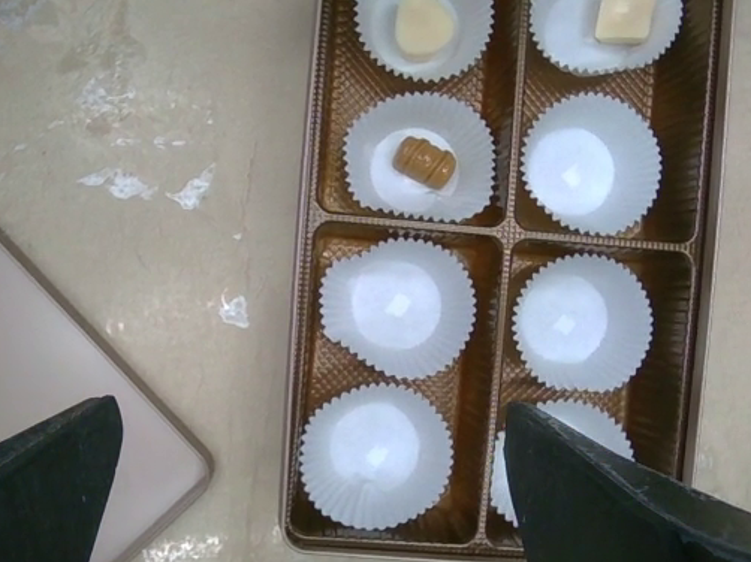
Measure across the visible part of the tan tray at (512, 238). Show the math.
Actual size ~ 20.1 cm
Edge pixels: (299, 233), (708, 261)
Apparent size = sqrt((708 - 299)**2 + (261 - 233)**2) = 410 px
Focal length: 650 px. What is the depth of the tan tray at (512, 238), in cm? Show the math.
Depth = focal length * actual size / apparent size = 650 * 20.1 / 410 = 31.9 cm
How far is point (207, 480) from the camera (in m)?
0.356
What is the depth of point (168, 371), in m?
0.357
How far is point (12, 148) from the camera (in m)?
0.350
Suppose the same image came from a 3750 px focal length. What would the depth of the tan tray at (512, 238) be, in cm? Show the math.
Depth = focal length * actual size / apparent size = 3750 * 20.1 / 410 = 183.8 cm
